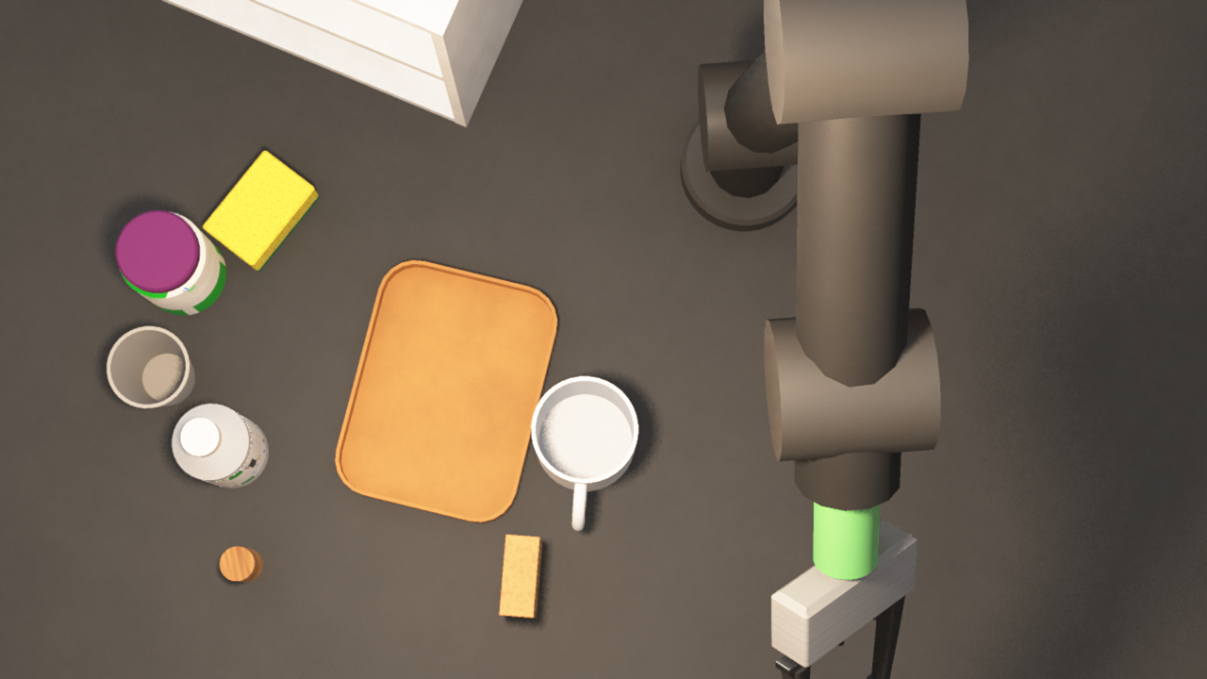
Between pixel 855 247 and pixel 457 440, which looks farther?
pixel 457 440

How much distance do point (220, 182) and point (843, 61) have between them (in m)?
0.89

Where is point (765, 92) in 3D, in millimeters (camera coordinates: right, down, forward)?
(100, -152, 1212)

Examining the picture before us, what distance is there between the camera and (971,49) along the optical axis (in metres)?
1.75

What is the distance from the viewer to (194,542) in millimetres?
1689

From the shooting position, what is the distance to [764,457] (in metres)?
1.70

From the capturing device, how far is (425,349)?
171.1 centimetres

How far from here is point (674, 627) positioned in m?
1.68

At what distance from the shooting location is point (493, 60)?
1738 millimetres

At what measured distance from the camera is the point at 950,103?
1.00 m

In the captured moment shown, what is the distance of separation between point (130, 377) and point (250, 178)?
0.651 feet

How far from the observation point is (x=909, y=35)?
3.191 feet

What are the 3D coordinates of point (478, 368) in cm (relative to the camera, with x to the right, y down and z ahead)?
(-10.8, 2.5, 170.9)

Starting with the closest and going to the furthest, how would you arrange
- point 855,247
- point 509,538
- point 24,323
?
point 855,247
point 509,538
point 24,323

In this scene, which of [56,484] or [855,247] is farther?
[56,484]

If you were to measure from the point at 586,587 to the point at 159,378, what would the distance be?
1.347ft

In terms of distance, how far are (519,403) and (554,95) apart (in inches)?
10.87
